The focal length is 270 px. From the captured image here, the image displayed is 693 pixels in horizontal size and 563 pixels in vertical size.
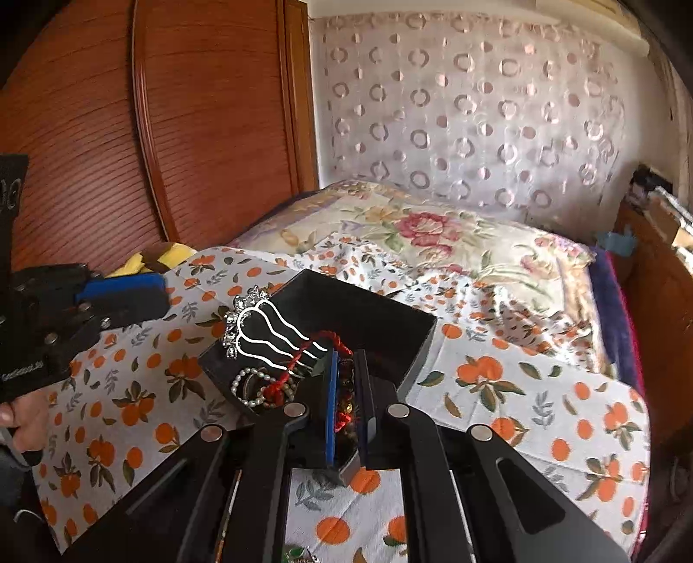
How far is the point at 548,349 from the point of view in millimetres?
410

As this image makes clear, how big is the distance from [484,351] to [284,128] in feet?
4.12

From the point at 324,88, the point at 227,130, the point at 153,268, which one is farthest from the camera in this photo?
the point at 324,88

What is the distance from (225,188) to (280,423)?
1063mm

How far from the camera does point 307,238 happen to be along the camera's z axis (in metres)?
0.91

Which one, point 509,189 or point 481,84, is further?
point 509,189

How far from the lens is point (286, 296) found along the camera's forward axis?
229 mm

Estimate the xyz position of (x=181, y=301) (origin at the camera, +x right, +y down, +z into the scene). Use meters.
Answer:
(-0.218, 0.012, 0.309)

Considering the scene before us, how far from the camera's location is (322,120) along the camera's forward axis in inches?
74.75

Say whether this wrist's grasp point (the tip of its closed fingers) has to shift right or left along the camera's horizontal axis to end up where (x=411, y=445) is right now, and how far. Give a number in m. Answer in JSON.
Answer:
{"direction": "right", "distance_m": 0.018}

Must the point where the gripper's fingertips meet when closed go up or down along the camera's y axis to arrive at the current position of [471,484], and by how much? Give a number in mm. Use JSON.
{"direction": "down", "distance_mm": 19}

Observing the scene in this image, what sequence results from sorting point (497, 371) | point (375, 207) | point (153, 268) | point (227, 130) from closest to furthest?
point (497, 371) → point (153, 268) → point (227, 130) → point (375, 207)

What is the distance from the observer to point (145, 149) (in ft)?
1.84

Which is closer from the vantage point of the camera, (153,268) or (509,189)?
(153,268)

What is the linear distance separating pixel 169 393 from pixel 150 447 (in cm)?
6.0

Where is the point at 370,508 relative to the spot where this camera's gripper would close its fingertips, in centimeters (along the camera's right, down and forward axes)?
(1.5, 10.4, 0.2)

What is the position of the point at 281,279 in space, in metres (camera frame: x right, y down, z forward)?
(-0.080, -0.016, 0.331)

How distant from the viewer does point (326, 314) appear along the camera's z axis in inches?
9.55

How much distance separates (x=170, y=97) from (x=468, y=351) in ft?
3.38

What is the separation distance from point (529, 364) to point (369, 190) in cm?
122.3

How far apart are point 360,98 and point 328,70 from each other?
382 mm

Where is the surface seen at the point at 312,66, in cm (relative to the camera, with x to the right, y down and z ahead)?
(-27.0, -186.1, 160.1)

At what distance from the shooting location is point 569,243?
2.935ft

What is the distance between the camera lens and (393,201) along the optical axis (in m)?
1.22

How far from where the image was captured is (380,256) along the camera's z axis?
0.79 meters

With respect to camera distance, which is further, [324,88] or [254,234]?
[324,88]

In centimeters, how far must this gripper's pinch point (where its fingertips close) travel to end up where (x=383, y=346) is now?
9.3
